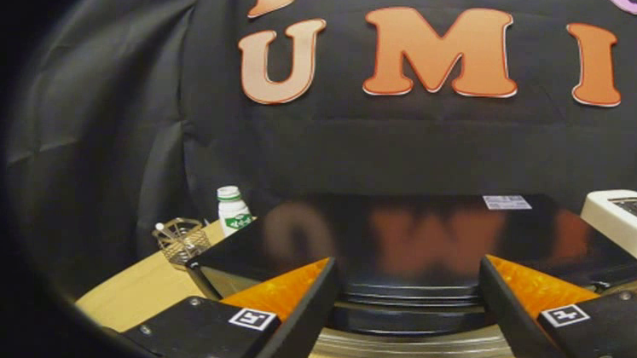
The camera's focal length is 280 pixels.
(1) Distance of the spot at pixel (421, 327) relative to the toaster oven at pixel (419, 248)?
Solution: 0.073 m
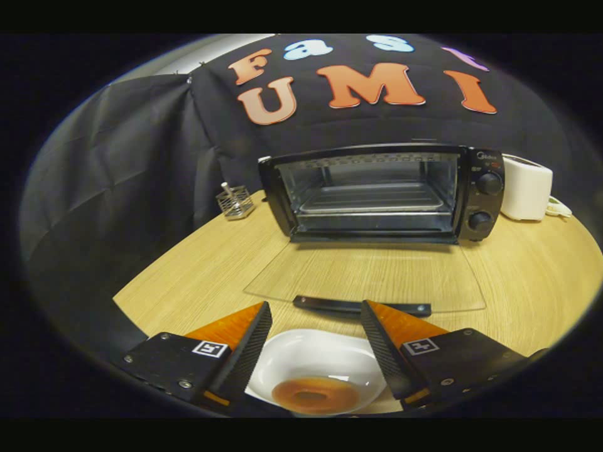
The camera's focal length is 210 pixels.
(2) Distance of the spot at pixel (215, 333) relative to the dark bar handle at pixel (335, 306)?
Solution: 0.125 m
